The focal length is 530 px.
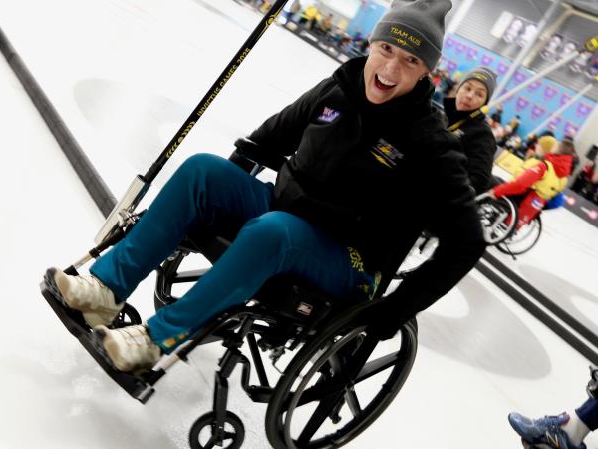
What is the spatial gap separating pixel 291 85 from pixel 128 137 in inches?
180

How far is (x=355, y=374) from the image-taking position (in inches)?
61.1

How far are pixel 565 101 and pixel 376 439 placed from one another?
50.9 feet

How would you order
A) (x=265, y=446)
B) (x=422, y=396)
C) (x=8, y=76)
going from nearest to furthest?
1. (x=265, y=446)
2. (x=422, y=396)
3. (x=8, y=76)

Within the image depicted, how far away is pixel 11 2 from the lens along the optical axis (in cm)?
548

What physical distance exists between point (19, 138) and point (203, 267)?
1.25m

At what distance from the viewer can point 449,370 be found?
9.22 feet

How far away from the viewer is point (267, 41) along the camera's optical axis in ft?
37.9

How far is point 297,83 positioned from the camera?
808cm

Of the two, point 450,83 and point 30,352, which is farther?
point 450,83

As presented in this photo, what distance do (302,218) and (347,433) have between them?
2.50ft

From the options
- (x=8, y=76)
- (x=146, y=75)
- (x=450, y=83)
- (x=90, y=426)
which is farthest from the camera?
(x=450, y=83)

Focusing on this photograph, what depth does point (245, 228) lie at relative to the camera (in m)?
1.36

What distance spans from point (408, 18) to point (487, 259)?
13.1 ft

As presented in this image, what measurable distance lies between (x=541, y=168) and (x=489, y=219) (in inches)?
26.6

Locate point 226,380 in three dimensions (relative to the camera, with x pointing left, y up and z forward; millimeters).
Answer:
(205, -443, 1509)

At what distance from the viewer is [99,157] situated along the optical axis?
3043mm

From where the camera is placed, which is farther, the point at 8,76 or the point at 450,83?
the point at 450,83

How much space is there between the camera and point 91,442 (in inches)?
55.4

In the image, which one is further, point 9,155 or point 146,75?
point 146,75

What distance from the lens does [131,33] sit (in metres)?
6.35

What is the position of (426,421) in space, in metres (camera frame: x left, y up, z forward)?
(-0.55, -0.85, 2.29)

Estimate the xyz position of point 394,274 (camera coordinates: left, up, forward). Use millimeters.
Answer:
(-272, -144, 1516)
